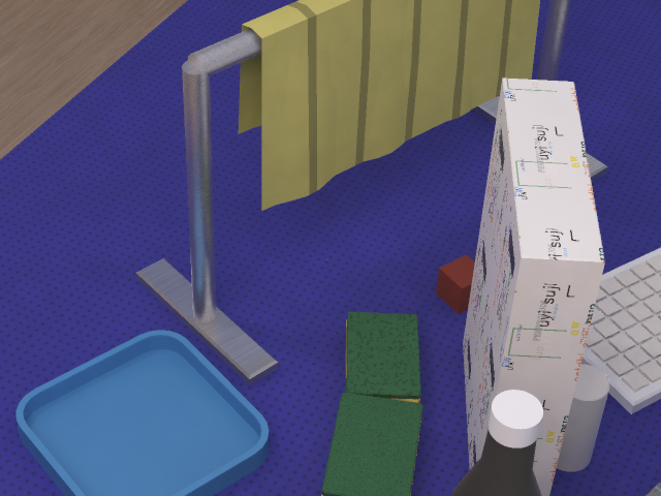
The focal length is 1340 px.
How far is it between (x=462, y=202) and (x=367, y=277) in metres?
0.14

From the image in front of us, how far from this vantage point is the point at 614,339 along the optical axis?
112.0cm

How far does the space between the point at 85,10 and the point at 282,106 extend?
195.4 cm

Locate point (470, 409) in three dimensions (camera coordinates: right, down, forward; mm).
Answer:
(110, 126, 1048)

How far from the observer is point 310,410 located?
1.07 metres

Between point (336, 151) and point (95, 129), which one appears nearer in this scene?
point (336, 151)

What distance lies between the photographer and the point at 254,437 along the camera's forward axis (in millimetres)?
1046

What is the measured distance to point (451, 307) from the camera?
116.3 cm

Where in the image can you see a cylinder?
(584, 419)

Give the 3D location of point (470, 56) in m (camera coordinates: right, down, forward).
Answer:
(0.121, -0.165, 1.155)

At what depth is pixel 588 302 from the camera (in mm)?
833

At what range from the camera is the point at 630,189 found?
129.4 cm

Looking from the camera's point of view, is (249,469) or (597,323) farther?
(597,323)

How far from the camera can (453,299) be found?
1155 mm

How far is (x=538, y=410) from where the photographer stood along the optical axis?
775mm

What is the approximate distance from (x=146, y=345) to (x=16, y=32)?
1.86 m

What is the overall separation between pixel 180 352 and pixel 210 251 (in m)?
0.09

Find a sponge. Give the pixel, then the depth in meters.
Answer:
(383, 355), 1.086 meters
